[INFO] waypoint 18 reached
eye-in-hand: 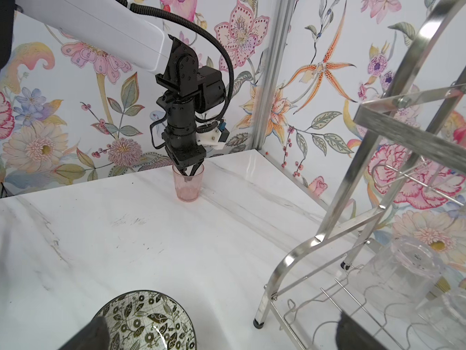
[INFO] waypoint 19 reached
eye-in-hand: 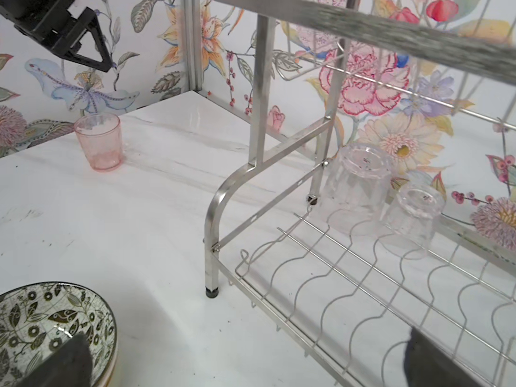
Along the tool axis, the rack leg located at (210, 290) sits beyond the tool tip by 22.6cm.
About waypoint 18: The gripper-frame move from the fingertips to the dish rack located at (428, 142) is 12.3cm to the right, 5.3cm up and 7.0cm forward.
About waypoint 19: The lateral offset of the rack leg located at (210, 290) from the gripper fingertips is 3.8cm to the left.
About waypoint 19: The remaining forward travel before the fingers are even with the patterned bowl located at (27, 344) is 13.2cm.
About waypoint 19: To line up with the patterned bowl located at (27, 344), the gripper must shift left.
